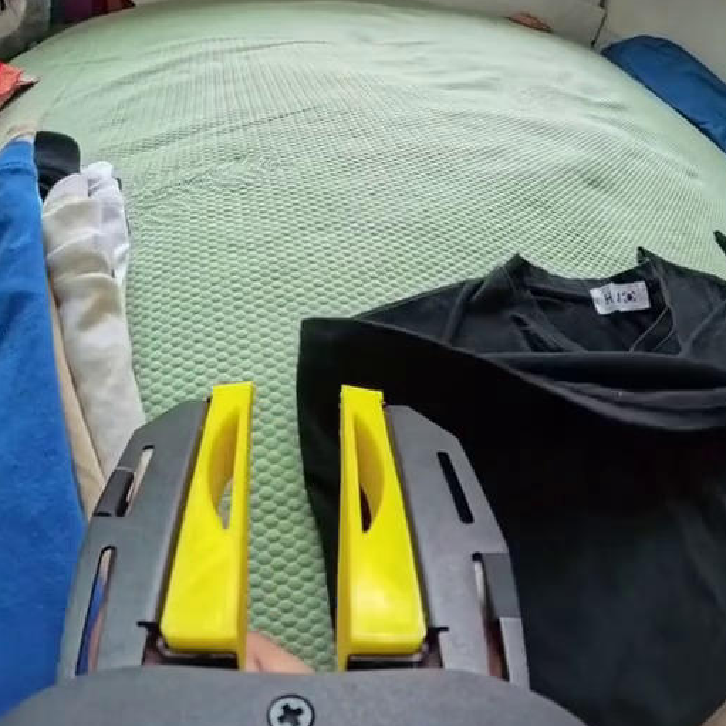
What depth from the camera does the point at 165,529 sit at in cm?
7.0

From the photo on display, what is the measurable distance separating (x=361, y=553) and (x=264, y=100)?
48.1cm

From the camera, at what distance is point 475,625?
0.207 ft

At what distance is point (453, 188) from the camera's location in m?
0.34

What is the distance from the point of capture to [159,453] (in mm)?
87

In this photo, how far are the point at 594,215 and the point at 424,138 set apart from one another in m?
0.19

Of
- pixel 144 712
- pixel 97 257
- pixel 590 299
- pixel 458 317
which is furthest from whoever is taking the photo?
pixel 590 299

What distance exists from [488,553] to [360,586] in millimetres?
29

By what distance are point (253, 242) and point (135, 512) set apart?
0.23 metres

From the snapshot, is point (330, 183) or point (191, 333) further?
point (330, 183)

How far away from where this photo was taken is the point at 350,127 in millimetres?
372

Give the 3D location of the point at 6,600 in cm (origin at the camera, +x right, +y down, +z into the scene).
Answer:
(-11.9, 7.8, 8.1)

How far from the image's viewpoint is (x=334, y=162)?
0.33m

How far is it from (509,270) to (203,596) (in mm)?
288

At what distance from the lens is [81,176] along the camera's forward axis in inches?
5.97

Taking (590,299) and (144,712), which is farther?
(590,299)

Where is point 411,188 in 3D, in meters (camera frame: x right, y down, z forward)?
(0.044, -0.149, 0.326)

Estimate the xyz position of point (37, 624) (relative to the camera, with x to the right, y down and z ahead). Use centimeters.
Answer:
(-10.7, 8.6, 8.3)

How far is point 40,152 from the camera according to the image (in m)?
0.15

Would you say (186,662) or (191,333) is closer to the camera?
(186,662)

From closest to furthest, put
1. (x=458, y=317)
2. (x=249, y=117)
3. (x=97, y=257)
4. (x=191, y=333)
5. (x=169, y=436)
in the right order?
1. (x=169, y=436)
2. (x=97, y=257)
3. (x=191, y=333)
4. (x=458, y=317)
5. (x=249, y=117)

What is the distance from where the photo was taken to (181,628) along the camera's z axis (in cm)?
5.4

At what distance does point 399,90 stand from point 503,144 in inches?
6.29
